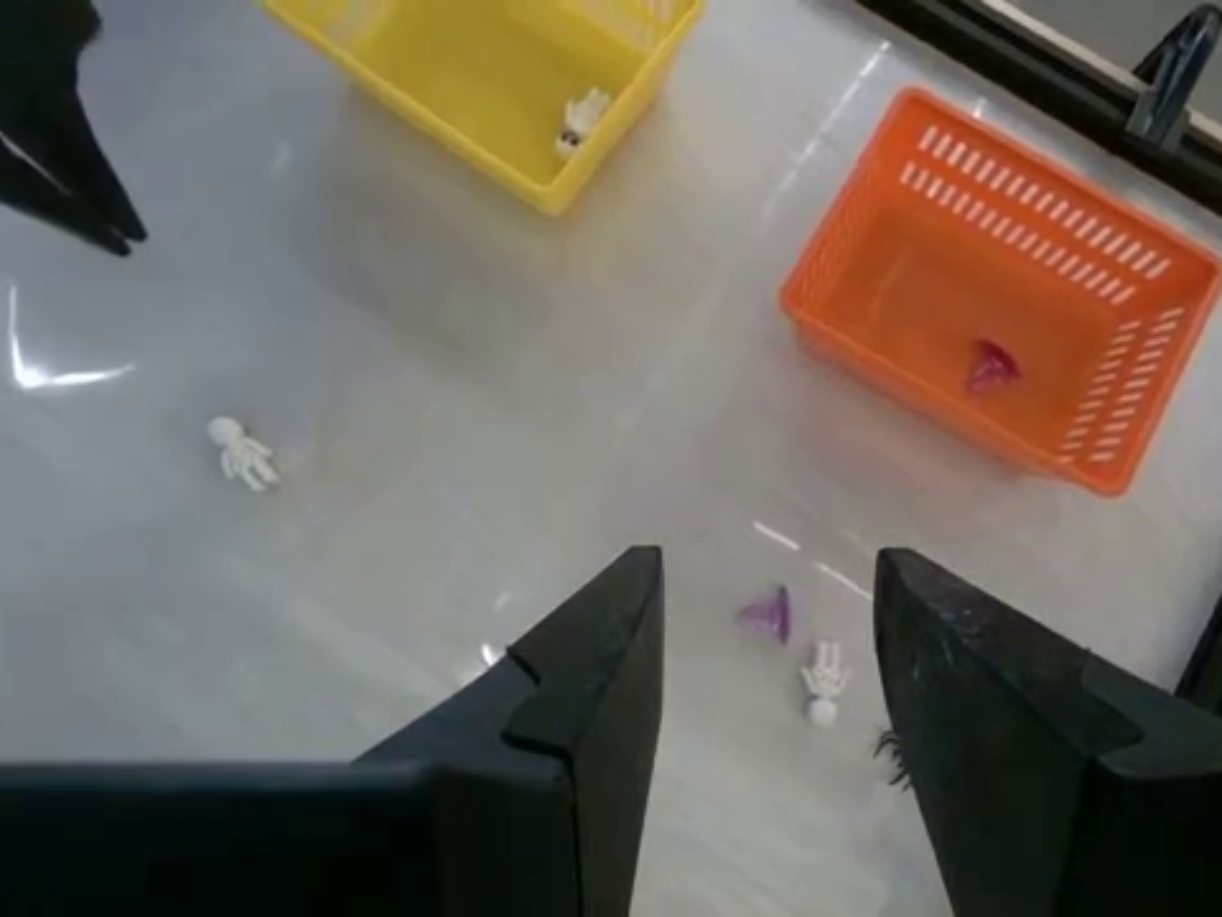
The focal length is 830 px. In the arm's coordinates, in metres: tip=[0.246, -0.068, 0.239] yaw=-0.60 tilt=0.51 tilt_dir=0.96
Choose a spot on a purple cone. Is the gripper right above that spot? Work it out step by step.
Purple cone: pixel (770, 612)
Where the gripper would land: (732, 586)
Error right in the picture ≈ 0.016 m
Error up in the picture ≈ -0.011 m
Picture right, in the arm's axes = (cos(yaw), sin(yaw)) = (cos(-0.60), sin(-0.60)) = (0.825, -0.565)
Picture up, in the arm's axes = (-sin(yaw), cos(yaw)) = (0.565, 0.825)
Move = error right × picture right + error up × picture up = 0.016 × (0.825, -0.565) + (-0.011) × (0.565, 0.825) = (0.007, -0.018) m
Target = tip + move = (0.246, -0.068) + (0.007, -0.018) = (0.253, -0.086) m
Distance to move = √(0.007² + (-0.018)²) = 0.019 m
Lined up (within 0.02 m)? 0.019 < 0.02, so yes
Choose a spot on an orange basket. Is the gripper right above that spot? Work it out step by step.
Orange basket: pixel (1011, 286)
Where the gripper would land: (732, 586)
Error right in the picture ≈ 0.129 m
Error up in the picture ≈ 0.137 m
Picture right, in the arm's axes = (cos(yaw), sin(yaw)) = (cos(-0.60), sin(-0.60)) = (0.825, -0.565)
Picture up, in the arm's axes = (-sin(yaw), cos(yaw)) = (0.565, 0.825)
Move = error right × picture right + error up × picture up = 0.129 × (0.825, -0.565) + 0.137 × (0.565, 0.825) = (0.184, 0.040) m
Target = tip + move = (0.246, -0.068) + (0.184, 0.040) = (0.430, -0.028) m
Distance to move = √(0.184² + 0.040²) = 0.188 m
Lined up (within 0.02 m)? 0.188 ≥ 0.02, so no
